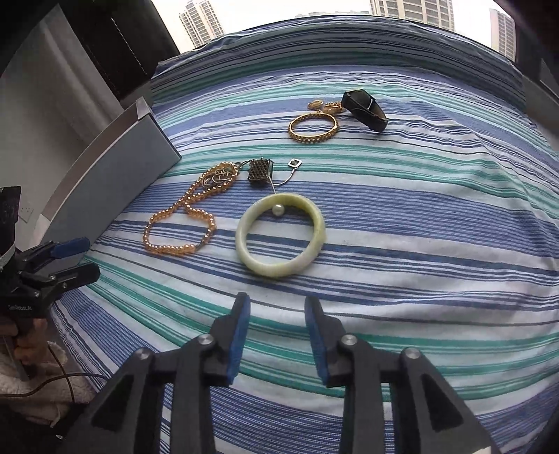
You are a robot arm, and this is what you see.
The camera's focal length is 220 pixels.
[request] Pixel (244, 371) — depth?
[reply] About 5.5 inches.
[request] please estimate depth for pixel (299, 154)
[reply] About 9.2 inches.
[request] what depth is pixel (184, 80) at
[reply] About 19.7 inches.
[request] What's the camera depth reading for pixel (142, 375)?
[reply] About 2.1 inches.
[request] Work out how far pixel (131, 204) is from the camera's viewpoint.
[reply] About 11.4 inches.
